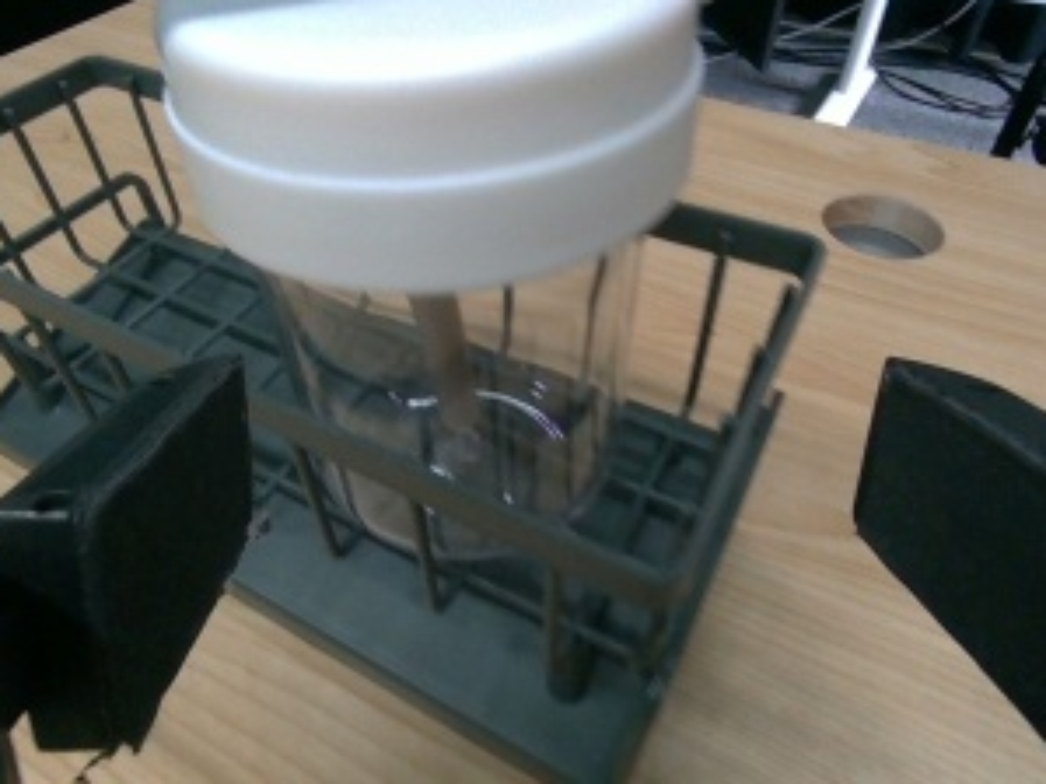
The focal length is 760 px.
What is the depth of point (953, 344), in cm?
27.7
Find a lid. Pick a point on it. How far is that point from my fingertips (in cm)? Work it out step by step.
Where the fingertips would meet: at (538, 407), depth ≈ 11.2 cm
Lid: at (432, 92), depth ≈ 8.6 cm
Ahead = object depth - fingertip depth = 8.6 - 11.2 = -2.6 cm
Right of the fingertips ≈ -1.4 cm
Down from the fingertips ≈ -3.7 cm
Straight-line distance = sqrt(ahead^2 + right^2 + down^2) = sqrt((-2.6)^2 + (-1.4)^2 + (-3.7)^2) = 4.7 cm
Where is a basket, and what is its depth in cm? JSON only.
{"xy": [19, 204], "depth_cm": 37.5}
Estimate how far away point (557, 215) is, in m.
0.10
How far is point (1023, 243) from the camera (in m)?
0.32
